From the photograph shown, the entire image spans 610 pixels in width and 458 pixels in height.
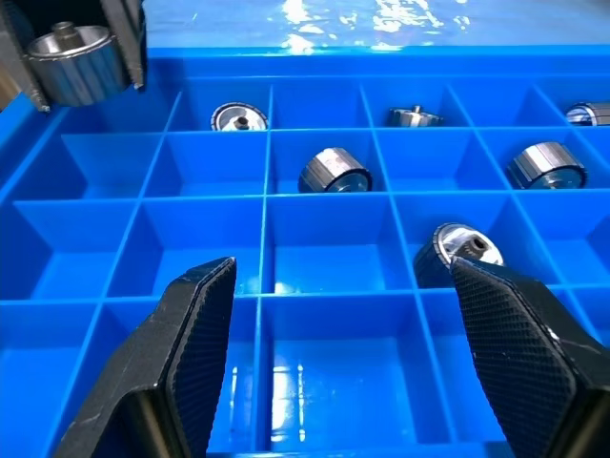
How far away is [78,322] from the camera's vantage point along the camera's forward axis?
13.5cm

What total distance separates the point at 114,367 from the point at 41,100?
0.439 feet

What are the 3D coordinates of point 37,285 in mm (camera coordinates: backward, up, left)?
(-166, -25, 115)

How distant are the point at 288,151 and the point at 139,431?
0.16m

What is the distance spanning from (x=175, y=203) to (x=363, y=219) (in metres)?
0.08

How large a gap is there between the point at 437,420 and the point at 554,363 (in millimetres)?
59

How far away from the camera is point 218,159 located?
19.9 cm

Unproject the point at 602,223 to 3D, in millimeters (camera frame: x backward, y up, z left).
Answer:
(-177, 3, -146)

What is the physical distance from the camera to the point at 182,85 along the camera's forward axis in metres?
0.21

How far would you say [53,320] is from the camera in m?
0.13

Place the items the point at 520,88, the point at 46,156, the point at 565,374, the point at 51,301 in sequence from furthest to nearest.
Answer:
the point at 520,88 > the point at 46,156 > the point at 51,301 > the point at 565,374

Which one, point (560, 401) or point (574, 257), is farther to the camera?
point (574, 257)

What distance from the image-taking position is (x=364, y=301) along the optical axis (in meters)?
0.13

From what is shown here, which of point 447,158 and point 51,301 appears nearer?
point 51,301

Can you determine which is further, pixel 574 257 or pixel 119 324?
pixel 574 257

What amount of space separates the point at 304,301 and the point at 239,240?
0.06 metres

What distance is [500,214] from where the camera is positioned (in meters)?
0.17

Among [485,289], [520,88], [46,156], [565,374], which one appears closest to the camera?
[565,374]

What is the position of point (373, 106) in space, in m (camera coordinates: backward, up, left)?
(-0.228, 0.075, -0.046)

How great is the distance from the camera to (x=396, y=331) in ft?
0.48

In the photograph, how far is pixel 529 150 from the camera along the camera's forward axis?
0.19 meters

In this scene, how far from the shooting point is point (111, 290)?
13.4cm
